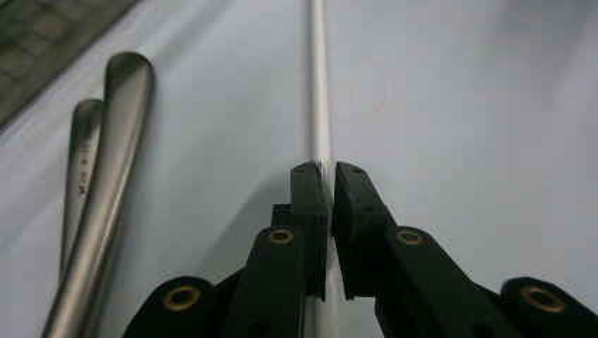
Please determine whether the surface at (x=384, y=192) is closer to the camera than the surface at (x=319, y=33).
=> yep
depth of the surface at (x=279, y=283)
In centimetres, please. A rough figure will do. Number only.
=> 6
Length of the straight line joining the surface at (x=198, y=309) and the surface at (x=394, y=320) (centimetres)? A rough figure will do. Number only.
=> 4
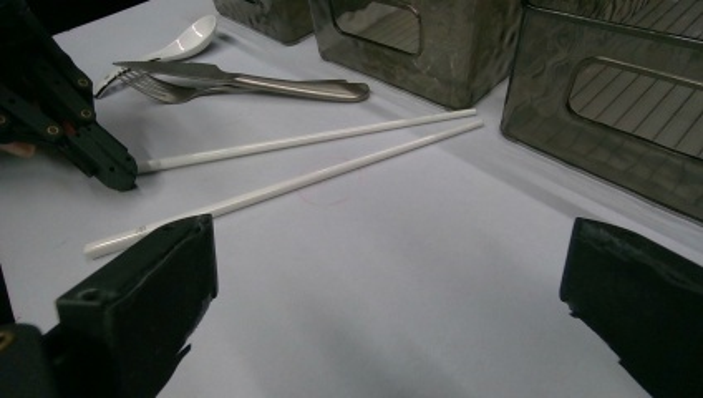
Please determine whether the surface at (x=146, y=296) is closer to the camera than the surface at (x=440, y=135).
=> yep
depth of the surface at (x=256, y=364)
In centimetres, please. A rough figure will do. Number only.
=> 15
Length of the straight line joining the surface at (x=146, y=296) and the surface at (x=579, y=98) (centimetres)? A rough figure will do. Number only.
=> 26
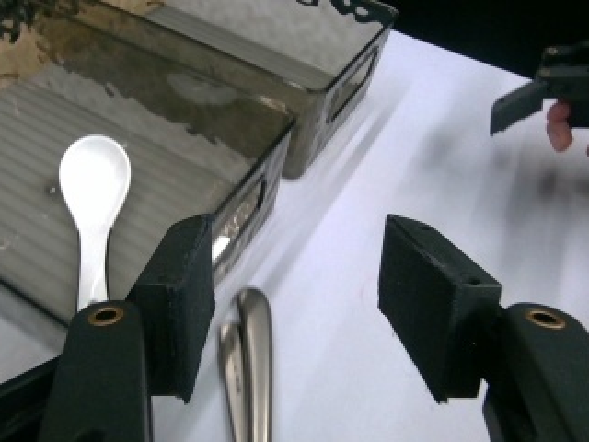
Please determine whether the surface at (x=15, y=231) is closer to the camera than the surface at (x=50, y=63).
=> yep
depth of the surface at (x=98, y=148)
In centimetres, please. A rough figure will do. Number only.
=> 24
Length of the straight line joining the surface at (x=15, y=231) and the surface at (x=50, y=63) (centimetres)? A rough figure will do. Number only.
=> 15
